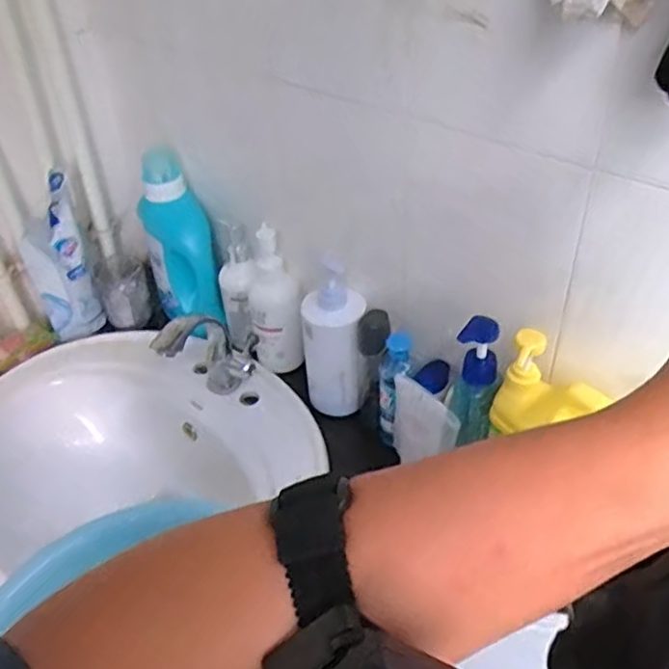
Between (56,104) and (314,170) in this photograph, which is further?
(56,104)

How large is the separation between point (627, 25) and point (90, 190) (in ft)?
2.690

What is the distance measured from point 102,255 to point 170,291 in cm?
16.4

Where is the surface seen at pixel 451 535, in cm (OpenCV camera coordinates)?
(3.4, 5.9, 19.4)

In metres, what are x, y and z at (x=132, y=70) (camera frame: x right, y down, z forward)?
(-0.297, -0.387, 0.976)

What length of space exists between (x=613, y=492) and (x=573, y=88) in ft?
1.440

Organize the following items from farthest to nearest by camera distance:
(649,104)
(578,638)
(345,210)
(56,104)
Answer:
(56,104) → (345,210) → (649,104) → (578,638)

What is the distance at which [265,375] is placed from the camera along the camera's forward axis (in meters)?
0.921

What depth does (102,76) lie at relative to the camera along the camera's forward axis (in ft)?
3.147

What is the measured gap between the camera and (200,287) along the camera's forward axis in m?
1.013

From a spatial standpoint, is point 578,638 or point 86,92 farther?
point 86,92

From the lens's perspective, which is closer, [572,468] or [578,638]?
[572,468]

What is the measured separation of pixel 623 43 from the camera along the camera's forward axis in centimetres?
49.2

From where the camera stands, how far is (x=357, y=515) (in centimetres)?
21.0

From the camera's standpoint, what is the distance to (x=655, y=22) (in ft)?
1.553

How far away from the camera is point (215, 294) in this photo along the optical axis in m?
1.017

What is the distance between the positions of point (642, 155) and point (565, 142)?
0.063 m

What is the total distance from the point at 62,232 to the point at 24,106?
17.9cm

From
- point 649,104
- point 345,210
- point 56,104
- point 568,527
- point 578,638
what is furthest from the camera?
point 56,104

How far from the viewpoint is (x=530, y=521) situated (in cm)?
19.1

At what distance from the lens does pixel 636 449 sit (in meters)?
0.186

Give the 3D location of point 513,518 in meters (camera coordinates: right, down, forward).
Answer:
(0.052, 0.053, 0.192)

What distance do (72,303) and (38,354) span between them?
0.094 m
